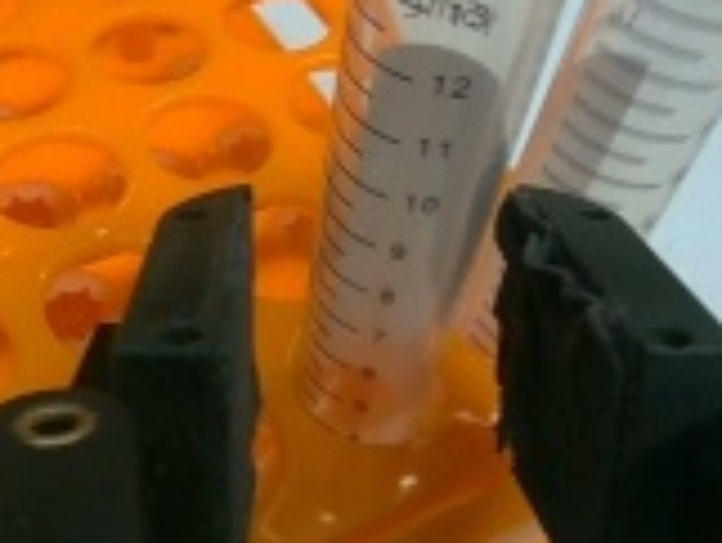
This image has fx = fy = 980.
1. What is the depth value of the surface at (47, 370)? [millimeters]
111 millimeters
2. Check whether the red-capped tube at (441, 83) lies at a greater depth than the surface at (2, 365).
no
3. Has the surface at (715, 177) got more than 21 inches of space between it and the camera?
no
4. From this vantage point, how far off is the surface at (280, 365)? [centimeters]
10.3 centimeters
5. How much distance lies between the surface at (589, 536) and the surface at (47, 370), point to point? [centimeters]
6.4 centimeters
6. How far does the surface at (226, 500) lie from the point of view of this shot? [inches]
2.9 inches
